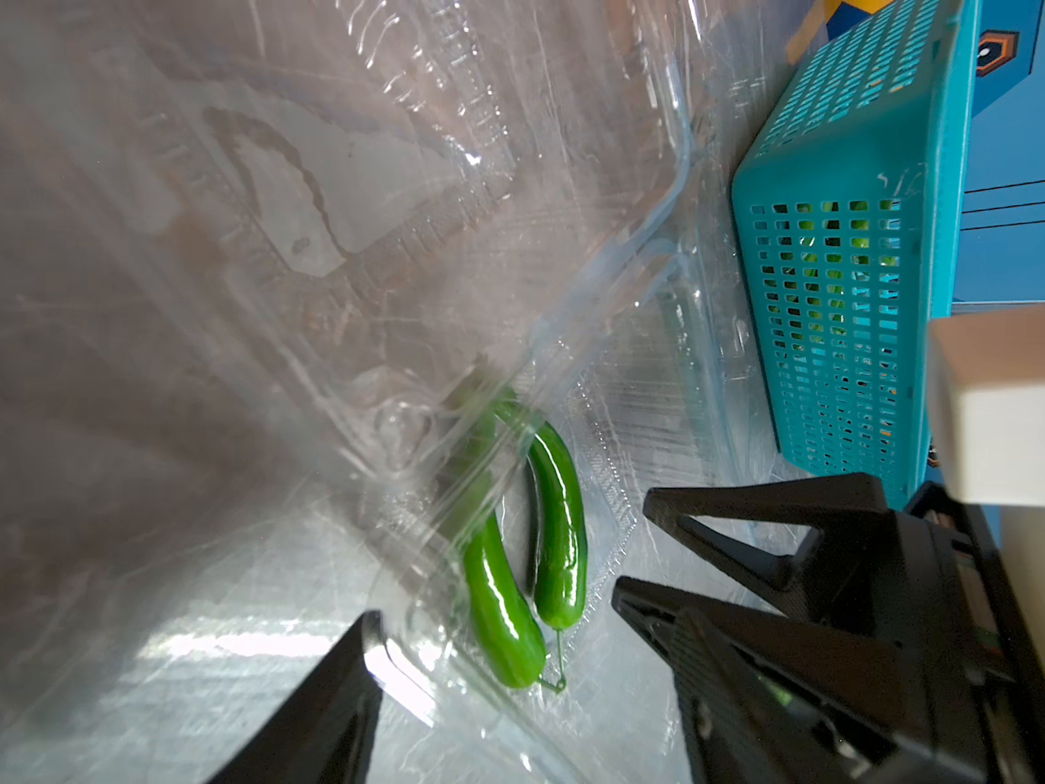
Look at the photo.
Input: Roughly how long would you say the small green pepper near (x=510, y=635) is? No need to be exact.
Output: 2 inches
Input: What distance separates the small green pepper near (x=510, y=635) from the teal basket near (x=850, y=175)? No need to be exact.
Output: 10 inches
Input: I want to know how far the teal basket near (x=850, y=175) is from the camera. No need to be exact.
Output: 9 inches
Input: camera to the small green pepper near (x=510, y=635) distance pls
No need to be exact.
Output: 6 inches
